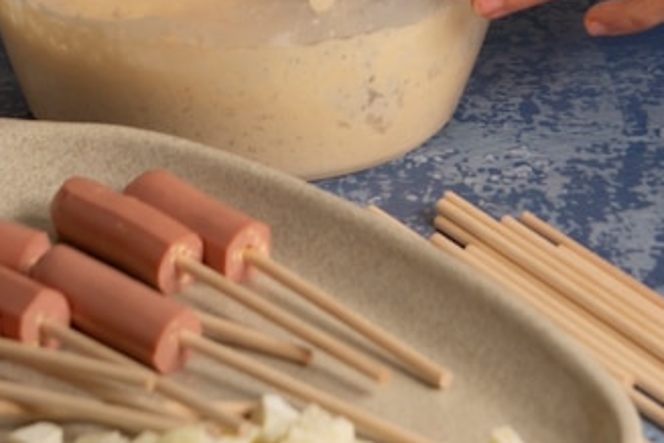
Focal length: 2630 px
Tell me the distance between the camera and the hot dog on a stick seen at (181, 255).
(a) 149 centimeters
(b) 95 centimeters
(c) 234 centimeters
(b) 95 centimeters
Tell me the distance between the camera and the wooden skewer seen at (618, 322).
(a) 59 centimeters
(b) 96 centimeters
(b) 96 centimeters
Tell me the distance between the camera and the hot dog sausage seen at (120, 307).
(a) 148 centimeters
(b) 92 centimeters
(c) 57 centimeters
(b) 92 centimeters
Tell me the distance between the camera and pixel (557, 61).
(a) 117 centimeters
(b) 61 centimeters
(c) 31 centimeters
(a) 117 centimeters
Tell me the distance between the camera and pixel (557, 263).
(a) 100 centimeters
(b) 170 centimeters
(a) 100 centimeters
Tell me the distance between the camera and pixel (549, 120).
(a) 112 centimeters
(b) 199 centimeters
(a) 112 centimeters
Now find how far the hot dog sausage seen at (120, 307) is from the hot dog on a stick seen at (181, 255).
(a) 7 centimeters
(b) 4 centimeters
(b) 4 centimeters
